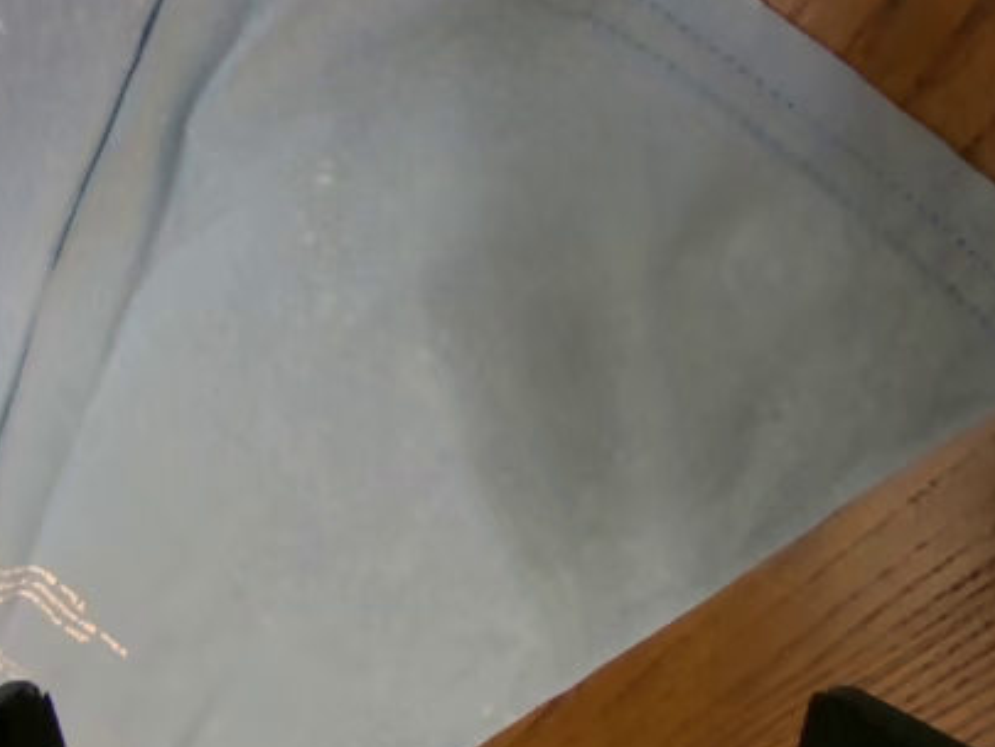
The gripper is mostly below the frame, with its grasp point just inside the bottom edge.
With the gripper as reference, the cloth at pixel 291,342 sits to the left.
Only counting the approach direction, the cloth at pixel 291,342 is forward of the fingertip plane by 11 centimetres.
